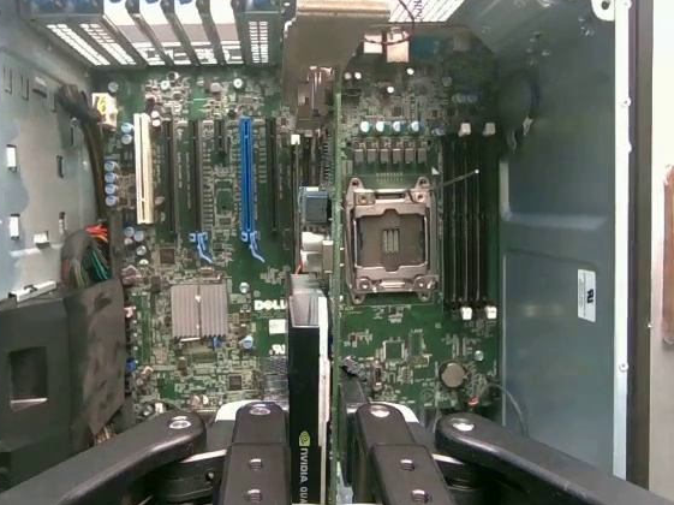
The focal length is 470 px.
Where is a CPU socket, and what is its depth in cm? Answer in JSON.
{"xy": [389, 221], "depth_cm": 38.6}
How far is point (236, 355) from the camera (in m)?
0.389
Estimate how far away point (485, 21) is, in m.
0.316
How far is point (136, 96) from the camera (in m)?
0.379
